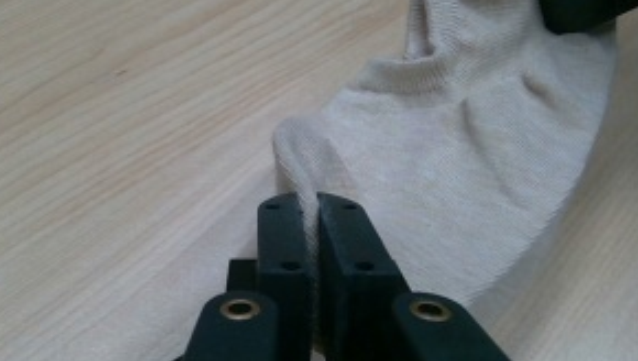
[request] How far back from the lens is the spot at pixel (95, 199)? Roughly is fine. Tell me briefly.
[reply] Estimated at 0.17 m.
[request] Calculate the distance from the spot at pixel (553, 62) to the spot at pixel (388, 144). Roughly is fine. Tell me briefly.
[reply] 0.07 m or so.
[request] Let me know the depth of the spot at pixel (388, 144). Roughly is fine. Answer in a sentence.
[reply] It's about 0.15 m away.
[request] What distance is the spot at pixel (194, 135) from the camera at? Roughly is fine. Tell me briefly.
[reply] About 0.20 m.
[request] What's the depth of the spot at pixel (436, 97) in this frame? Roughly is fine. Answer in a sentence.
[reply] The camera is 0.17 m from the spot at pixel (436, 97).
